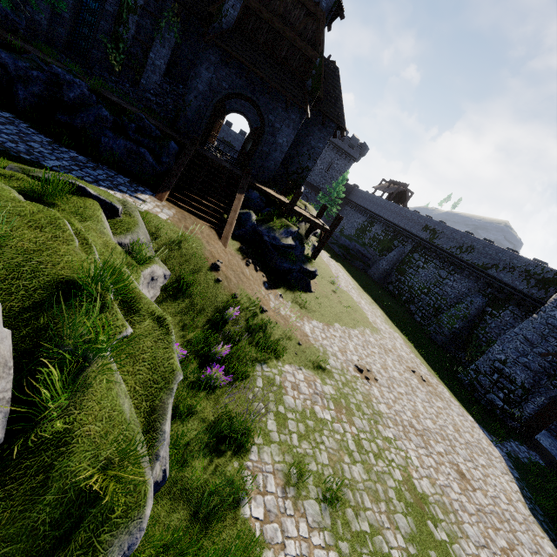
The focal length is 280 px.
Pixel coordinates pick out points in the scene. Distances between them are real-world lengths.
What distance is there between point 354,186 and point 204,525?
6417cm

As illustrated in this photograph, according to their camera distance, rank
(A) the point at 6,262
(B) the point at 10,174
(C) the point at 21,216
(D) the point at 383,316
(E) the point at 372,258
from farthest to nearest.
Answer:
(E) the point at 372,258 > (D) the point at 383,316 > (B) the point at 10,174 > (C) the point at 21,216 > (A) the point at 6,262

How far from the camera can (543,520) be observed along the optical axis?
35.3ft

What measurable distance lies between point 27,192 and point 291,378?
27.9ft

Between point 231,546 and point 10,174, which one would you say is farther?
point 10,174

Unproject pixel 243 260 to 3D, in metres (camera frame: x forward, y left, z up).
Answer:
(12.52, 1.58, 0.80)

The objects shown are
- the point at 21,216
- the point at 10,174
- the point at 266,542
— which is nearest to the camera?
the point at 21,216

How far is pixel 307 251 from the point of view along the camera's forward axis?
17.9 meters

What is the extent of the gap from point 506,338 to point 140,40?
29.9 metres

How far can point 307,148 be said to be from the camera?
2006 centimetres

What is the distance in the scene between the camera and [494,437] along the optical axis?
49.8 ft

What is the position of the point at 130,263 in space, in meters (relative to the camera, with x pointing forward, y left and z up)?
(6.51, 3.45, 0.36)

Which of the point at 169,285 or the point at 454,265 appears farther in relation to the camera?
the point at 454,265

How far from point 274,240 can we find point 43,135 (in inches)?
389

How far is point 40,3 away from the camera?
14.7 metres

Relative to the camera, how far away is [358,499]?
6.79m

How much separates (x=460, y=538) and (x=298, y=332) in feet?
25.9

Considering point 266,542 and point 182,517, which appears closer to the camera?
point 182,517

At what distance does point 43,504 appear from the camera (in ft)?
9.59

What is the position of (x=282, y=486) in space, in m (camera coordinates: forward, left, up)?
(6.02, -0.08, -4.51)

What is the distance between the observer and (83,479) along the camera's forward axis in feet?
10.5

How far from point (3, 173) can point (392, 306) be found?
28.8 m

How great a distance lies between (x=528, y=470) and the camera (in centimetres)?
1418
